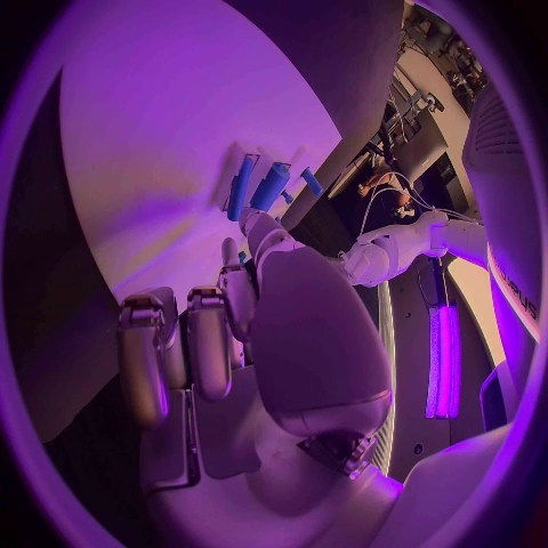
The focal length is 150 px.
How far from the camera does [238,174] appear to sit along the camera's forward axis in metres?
0.11

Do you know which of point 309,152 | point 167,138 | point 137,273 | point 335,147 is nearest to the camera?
point 167,138

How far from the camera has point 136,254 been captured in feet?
0.32

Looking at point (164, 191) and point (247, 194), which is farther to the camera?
point (247, 194)

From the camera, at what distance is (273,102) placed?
0.09 meters

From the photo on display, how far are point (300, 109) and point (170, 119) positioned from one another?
120mm

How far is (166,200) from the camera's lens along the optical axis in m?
0.09

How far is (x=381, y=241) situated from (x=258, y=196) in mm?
334

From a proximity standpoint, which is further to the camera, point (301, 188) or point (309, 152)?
point (301, 188)

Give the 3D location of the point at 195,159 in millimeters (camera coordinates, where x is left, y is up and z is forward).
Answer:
(50, 62, 86)

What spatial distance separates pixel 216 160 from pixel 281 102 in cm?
6.6

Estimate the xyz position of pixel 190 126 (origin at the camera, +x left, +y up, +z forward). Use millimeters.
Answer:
(45, 67, 65)

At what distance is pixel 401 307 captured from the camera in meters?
1.98

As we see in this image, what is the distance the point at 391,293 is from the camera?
2.38 m

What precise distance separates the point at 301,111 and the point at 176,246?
167 mm

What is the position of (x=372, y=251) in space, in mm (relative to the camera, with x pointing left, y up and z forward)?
(-232, 39, 300)

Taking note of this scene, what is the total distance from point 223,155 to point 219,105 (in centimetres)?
3.6

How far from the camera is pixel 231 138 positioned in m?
0.10

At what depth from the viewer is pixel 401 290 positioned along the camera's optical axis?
2159mm

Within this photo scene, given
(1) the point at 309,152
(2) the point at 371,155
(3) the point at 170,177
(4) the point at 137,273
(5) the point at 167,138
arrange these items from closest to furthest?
(5) the point at 167,138 → (3) the point at 170,177 → (4) the point at 137,273 → (1) the point at 309,152 → (2) the point at 371,155

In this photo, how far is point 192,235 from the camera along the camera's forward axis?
150 millimetres

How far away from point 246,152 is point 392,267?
39.5 centimetres
